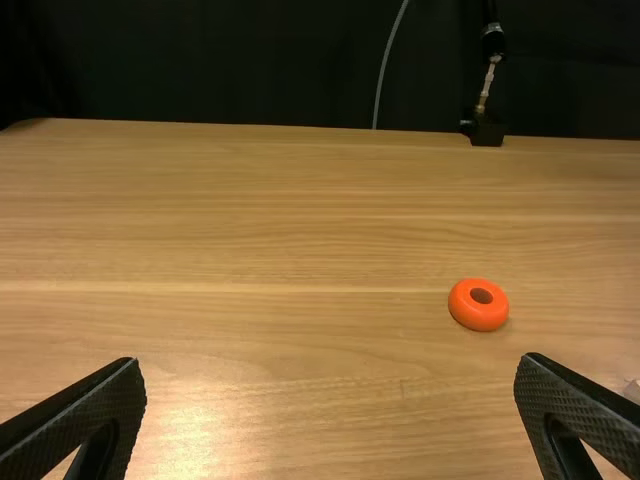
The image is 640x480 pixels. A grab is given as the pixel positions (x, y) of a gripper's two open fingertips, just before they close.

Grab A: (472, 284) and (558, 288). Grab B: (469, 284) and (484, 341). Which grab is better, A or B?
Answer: B

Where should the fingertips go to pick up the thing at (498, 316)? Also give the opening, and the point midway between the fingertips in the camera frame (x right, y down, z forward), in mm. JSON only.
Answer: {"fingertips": [[434, 293], [519, 330]], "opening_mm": 65, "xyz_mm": [115, 56, 295]}

